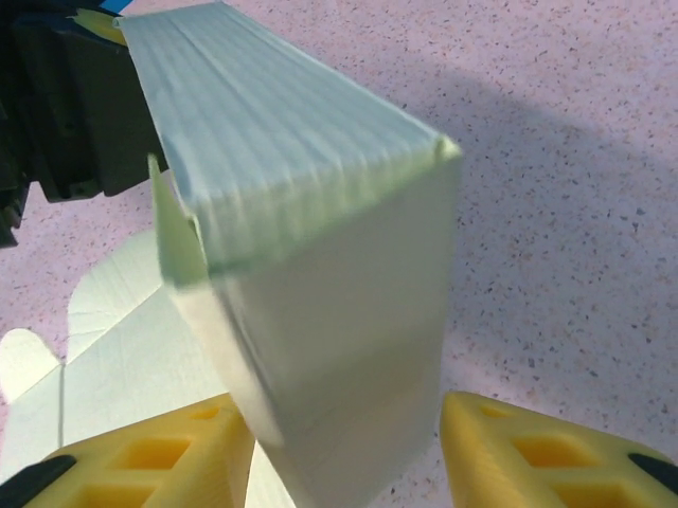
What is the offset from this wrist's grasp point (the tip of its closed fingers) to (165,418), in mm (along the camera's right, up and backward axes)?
(-34, 4, 15)

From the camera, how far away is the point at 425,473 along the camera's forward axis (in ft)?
0.682

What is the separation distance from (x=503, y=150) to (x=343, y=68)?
6.31 inches

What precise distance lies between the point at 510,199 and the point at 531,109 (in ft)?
0.236

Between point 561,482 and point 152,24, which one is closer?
point 561,482

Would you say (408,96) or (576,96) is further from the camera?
(408,96)

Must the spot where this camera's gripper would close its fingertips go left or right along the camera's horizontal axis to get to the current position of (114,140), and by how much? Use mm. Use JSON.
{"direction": "left", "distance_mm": 84}

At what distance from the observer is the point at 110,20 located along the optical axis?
0.156m

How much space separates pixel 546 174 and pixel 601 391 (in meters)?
0.129

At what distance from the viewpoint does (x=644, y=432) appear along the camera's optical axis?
0.188 metres

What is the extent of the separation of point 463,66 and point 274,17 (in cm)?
21.2

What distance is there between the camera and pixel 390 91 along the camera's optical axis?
32.3 cm

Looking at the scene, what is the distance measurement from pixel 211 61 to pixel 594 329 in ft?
0.701

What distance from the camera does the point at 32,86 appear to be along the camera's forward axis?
135mm

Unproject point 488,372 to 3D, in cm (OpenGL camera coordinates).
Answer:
(7.8, -6.0, -21.8)

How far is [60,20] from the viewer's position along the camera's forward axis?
13.6cm

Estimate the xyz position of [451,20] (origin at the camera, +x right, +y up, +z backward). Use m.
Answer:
(0.091, 0.194, -0.335)

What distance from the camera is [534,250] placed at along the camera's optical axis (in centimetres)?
23.8

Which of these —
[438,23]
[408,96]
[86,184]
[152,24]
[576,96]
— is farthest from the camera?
[438,23]

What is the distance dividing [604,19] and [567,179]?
13.7cm

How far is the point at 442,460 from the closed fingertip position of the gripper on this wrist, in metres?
0.143

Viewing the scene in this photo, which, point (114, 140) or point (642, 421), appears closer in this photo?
point (114, 140)

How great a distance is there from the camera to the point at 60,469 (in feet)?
0.202

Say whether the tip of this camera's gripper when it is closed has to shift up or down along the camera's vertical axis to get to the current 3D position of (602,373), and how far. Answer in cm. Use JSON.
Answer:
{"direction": "down", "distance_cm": 2.2}

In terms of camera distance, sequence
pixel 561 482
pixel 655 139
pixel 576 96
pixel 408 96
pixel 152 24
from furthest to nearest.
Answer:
pixel 408 96 → pixel 576 96 → pixel 655 139 → pixel 152 24 → pixel 561 482

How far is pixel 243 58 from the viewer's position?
0.344ft

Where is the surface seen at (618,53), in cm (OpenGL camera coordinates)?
(18.6, 13.7, -27.5)
